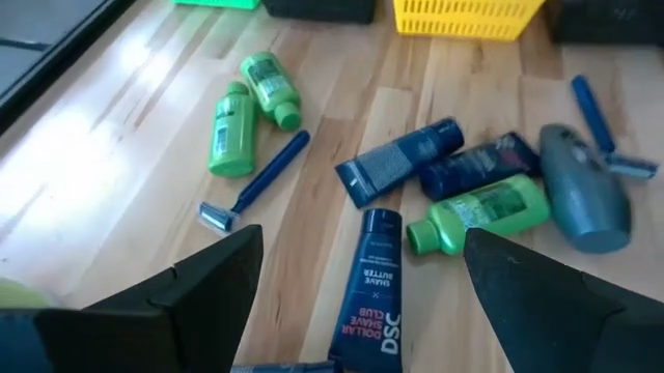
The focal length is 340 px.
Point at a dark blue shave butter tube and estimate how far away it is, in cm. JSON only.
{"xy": [371, 174], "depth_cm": 27.7}
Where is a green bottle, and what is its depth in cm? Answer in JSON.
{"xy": [503, 207], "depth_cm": 23.7}
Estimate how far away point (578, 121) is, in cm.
30.2
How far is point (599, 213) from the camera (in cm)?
21.3
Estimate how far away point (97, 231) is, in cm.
27.8
